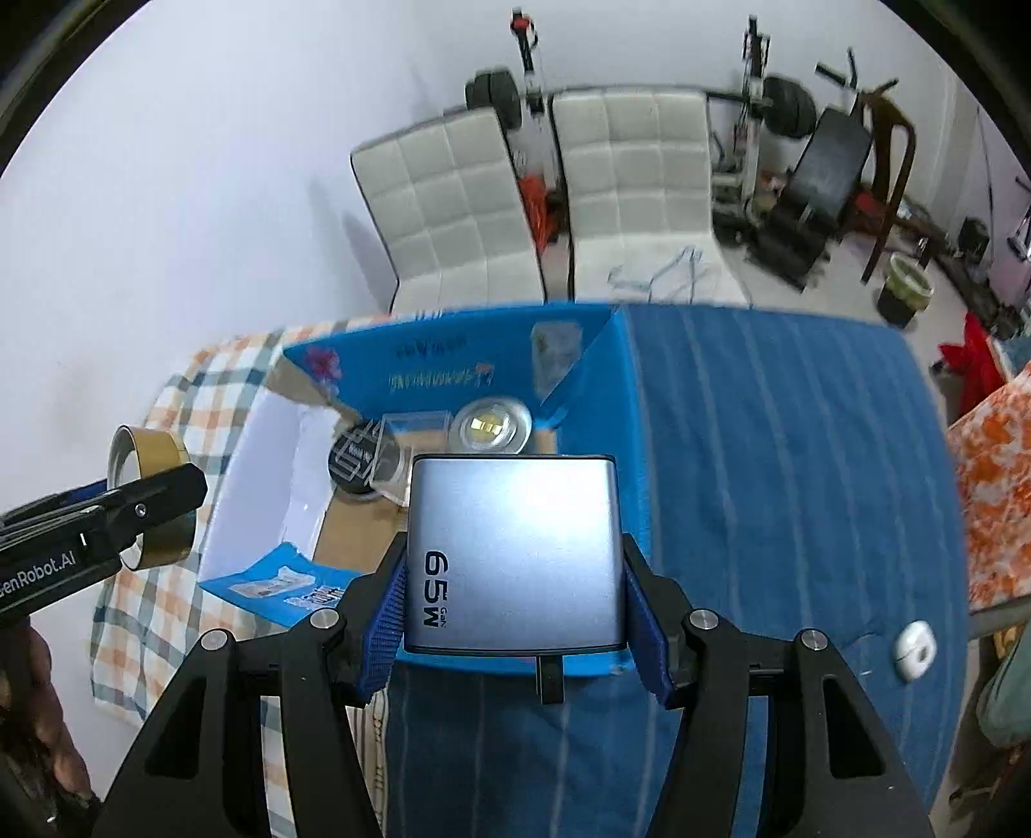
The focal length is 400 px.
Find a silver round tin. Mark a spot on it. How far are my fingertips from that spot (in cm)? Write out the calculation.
Where the fingertips would meet: at (515, 546), depth ≈ 12.9 cm
Silver round tin: at (495, 423), depth ≈ 30.9 cm
Ahead = object depth − fingertip depth = 30.9 − 12.9 = 18.0 cm
Right of the fingertips ≈ -1.4 cm
Down from the fingertips ≈ -4.8 cm
Distance = √(ahead² + right² + down²) = √(18.0² + (-1.4)² + (-4.8)²) = 18.7 cm
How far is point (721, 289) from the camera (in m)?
0.775
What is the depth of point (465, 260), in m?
1.000
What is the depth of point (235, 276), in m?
0.645
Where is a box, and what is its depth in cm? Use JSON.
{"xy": [284, 545], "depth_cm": 32.9}
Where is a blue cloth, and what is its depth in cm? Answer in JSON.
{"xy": [803, 490], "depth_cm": 28.1}
